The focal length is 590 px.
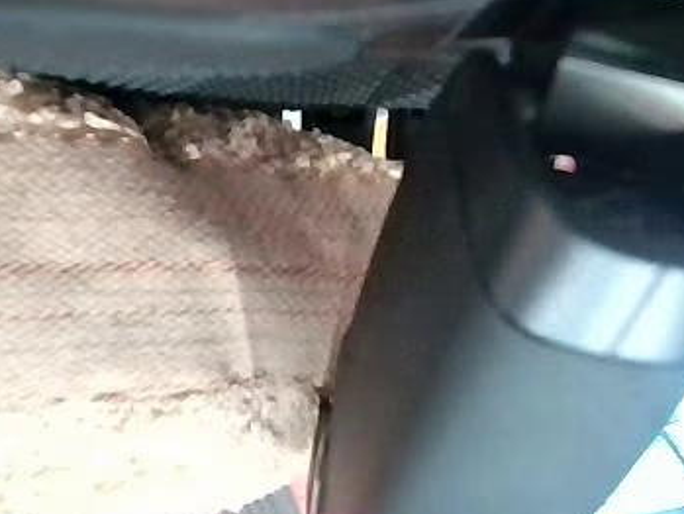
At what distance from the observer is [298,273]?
0.088m

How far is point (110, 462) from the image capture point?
0.079 metres

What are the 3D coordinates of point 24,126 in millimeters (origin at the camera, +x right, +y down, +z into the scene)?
(-40, -17, 71)

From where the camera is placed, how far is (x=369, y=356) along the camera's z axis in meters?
0.079

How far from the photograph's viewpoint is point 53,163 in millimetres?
72

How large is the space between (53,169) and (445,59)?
4.9 cm

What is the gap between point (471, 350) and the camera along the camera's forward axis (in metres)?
0.065

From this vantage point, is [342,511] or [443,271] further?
[342,511]

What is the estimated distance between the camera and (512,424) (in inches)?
2.73

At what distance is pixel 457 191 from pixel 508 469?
0.118 feet

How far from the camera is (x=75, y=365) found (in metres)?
0.072

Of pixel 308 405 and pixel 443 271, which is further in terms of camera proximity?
pixel 308 405

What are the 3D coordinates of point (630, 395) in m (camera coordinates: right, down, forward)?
(0.030, 0.015, 0.066)

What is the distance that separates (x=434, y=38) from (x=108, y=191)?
4.3cm

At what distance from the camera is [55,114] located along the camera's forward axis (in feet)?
0.234

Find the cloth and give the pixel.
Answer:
(8, 344)

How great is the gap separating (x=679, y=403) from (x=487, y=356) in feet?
0.079
